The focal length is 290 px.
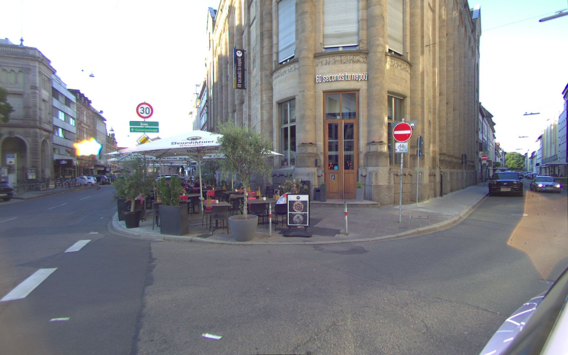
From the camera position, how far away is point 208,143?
838 centimetres

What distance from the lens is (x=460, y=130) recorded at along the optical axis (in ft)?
96.5

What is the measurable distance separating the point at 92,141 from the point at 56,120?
18.0 meters

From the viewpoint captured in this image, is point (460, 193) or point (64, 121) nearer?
point (460, 193)

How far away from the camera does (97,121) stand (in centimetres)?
7218

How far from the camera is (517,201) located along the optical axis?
1561 cm

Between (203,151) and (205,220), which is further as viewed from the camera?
(203,151)

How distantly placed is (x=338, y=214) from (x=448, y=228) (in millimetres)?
3478

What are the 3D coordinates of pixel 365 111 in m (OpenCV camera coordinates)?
(4.05, -2.85, 13.97)

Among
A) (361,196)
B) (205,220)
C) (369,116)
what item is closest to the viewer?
(205,220)

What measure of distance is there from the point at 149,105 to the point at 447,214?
457 inches

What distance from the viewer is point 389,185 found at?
1350cm

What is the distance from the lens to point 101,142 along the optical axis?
76.5 m

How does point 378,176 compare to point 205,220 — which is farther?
point 378,176

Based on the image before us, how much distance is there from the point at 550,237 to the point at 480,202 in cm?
1001

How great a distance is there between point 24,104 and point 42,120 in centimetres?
283

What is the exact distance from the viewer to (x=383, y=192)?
13451 mm

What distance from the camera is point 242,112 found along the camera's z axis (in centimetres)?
2389

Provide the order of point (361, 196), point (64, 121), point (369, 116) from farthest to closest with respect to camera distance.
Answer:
point (64, 121) → point (369, 116) → point (361, 196)

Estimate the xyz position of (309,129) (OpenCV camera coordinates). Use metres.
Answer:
(1.42, -2.05, 14.12)

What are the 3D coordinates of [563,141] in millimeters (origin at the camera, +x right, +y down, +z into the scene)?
(55839, -6102, 57933)

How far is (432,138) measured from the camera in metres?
17.5

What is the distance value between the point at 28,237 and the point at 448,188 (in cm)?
2306
